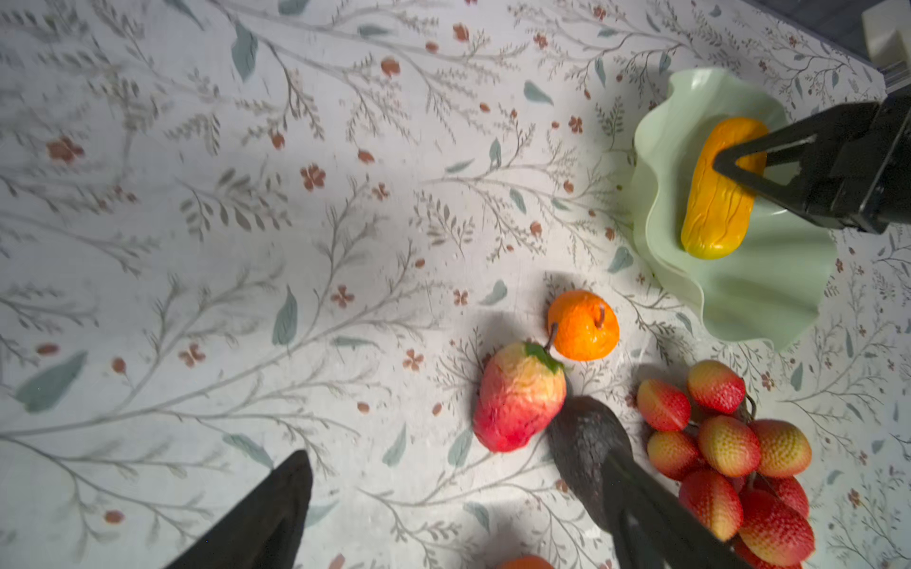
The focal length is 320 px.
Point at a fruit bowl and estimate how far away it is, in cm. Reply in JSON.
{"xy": [754, 293], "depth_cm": 29.2}
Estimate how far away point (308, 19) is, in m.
0.233
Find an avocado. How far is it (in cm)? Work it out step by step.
Location: (586, 431)
Edges: (565, 481), (628, 436)
Span in the image = √((628 - 565)² + (481 - 436)²) = 77 px
True span ≈ 5.0 cm
Depth = focal length · true span / span in the image = 320 · 5.0 / 77 = 20.8 cm
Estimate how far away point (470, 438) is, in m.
0.226
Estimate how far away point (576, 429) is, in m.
0.205
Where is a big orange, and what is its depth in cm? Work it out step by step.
Location: (580, 313)
Edges: (557, 330), (616, 318)
Span in the image = √((616 - 557)² + (330 - 318)²) = 60 px
True span ≈ 4.3 cm
Depth = focal length · true span / span in the image = 320 · 4.3 / 60 = 22.9 cm
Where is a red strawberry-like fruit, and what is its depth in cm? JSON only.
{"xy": [662, 404], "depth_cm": 24.6}
